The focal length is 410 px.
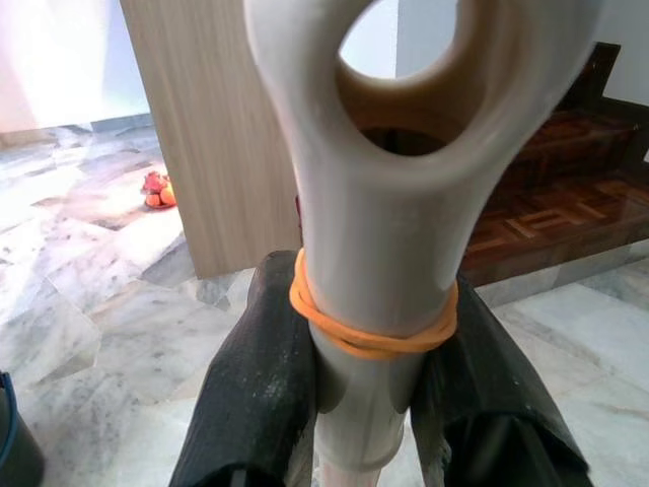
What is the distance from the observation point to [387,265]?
0.069 meters

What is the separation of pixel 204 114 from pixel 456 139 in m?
1.134

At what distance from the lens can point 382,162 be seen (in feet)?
0.204

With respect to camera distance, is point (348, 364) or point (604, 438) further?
point (604, 438)

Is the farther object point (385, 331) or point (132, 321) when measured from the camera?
point (132, 321)

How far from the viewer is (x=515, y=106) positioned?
60mm

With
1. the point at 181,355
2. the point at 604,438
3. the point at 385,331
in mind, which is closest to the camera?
the point at 385,331

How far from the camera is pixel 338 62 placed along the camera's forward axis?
2.48 inches

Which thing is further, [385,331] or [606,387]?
[606,387]

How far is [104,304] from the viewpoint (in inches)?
50.94

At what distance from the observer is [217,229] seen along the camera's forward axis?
1300mm

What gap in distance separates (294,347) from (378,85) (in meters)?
0.046

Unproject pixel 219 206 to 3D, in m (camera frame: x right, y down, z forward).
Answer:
(-0.326, -0.108, 1.258)

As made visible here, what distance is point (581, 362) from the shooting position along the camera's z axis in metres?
1.014

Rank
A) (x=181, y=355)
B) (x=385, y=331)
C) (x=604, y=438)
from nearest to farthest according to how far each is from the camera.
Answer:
(x=385, y=331)
(x=604, y=438)
(x=181, y=355)

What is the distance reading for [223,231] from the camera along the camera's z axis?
51.62 inches

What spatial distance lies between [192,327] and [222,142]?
1.749 ft

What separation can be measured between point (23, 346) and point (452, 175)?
143.5cm

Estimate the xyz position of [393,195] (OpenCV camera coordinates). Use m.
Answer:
(0.010, -0.007, 0.062)

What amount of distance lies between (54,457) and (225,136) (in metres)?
0.853

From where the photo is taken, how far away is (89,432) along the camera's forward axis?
3.056ft

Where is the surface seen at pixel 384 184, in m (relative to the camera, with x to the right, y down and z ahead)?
(0.009, -0.009, 0.062)
